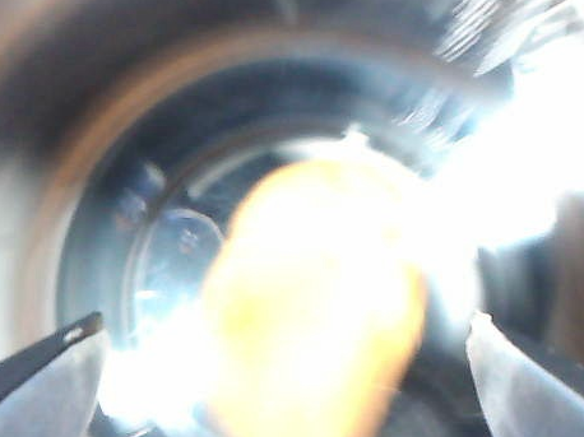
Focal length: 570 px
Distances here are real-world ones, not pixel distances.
Give an estimate of the distance between the spot at (274,376) and the spot at (139,130). Round it. -> roughly 4 inches
Give the depth of the spot at (123,65) relative to the camera. Round it. -> roughly 7 inches
What distance is the spot at (233,326) from the camera at? Round it. -> roughly 6 inches
Estimate the distance that separates the spot at (496,308) and the spot at (233,326). Round it. -> roughly 4 inches
How much farther into the scene does the spot at (496,308) lie than the spot at (274,376)? Round it. -> roughly 2 inches
Looking at this photo, what's the depth of the spot at (72,159)? Round it. -> roughly 8 inches
